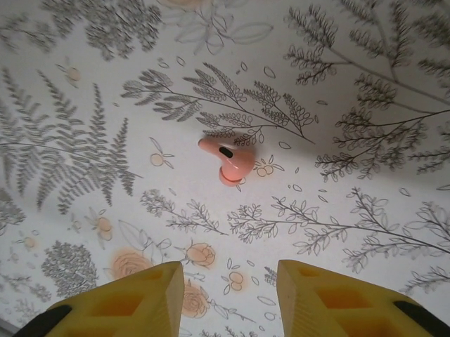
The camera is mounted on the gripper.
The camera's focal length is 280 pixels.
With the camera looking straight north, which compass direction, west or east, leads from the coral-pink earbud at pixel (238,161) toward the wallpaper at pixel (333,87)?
east
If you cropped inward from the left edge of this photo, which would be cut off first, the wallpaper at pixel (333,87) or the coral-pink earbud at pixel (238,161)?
the coral-pink earbud
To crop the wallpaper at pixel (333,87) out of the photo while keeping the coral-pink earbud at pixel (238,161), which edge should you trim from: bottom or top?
top
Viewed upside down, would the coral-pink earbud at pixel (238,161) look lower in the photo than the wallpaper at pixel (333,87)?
no
